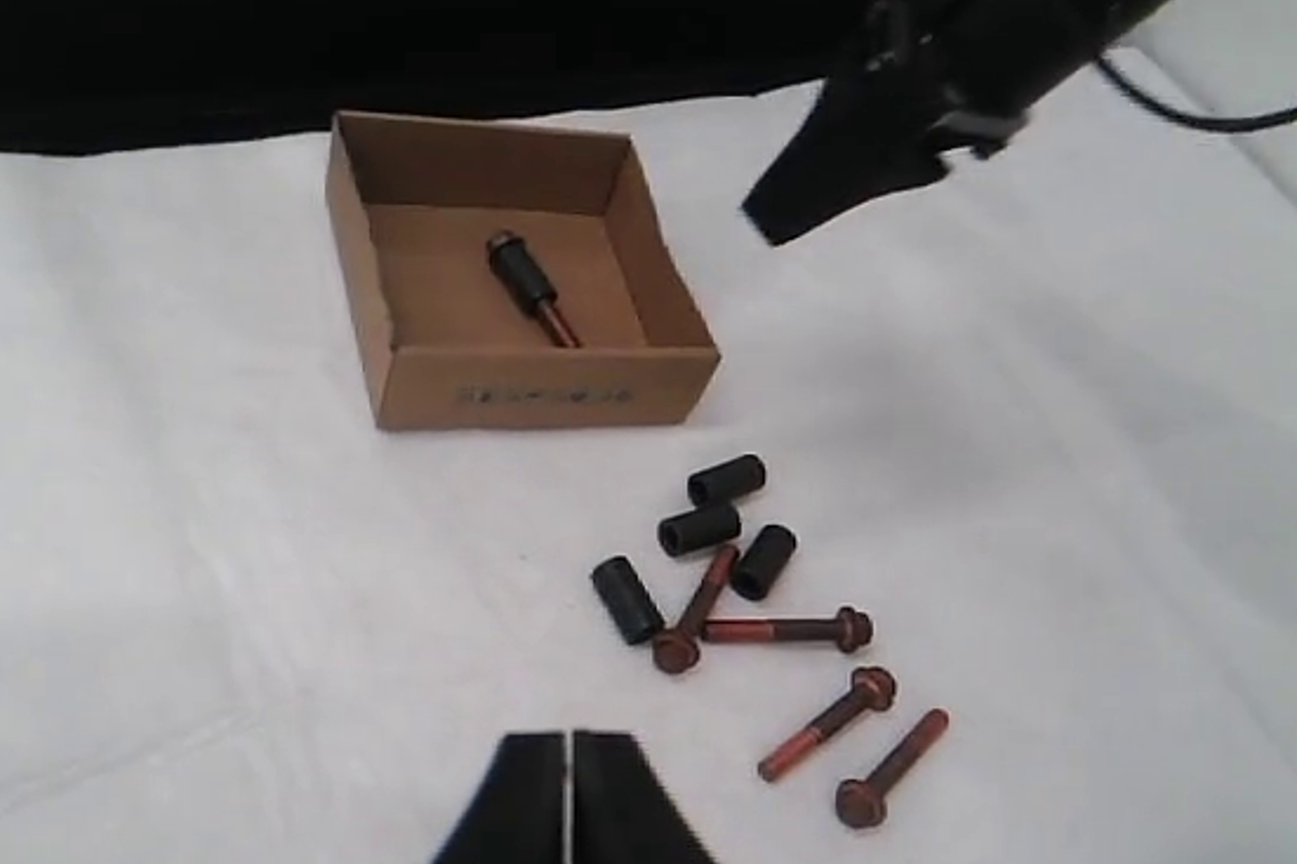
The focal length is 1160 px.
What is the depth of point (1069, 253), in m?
0.700
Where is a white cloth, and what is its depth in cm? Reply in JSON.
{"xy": [175, 648], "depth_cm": 41.4}
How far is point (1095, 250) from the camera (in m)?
0.709
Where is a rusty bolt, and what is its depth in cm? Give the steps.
Position in the image: (872, 688)
Opposite edges: (776, 781), (888, 673)
Span in pixels = √((888 − 776)² + (781 − 673)²) = 156 px
Physical span ≈ 6.5 cm
Distance = focal length × physical span ÷ span in pixels = 1160 × 6.5 ÷ 156 = 48.3 cm
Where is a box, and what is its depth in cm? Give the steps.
Position in the image: (422, 189)
Opposite edges: (345, 272), (675, 267)
Span in pixels = √((675 − 345)² + (272 − 267)²) = 330 px
Physical span ≈ 15.3 cm
Distance = focal length × physical span ÷ span in pixels = 1160 × 15.3 ÷ 330 = 53.8 cm
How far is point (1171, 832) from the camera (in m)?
0.484
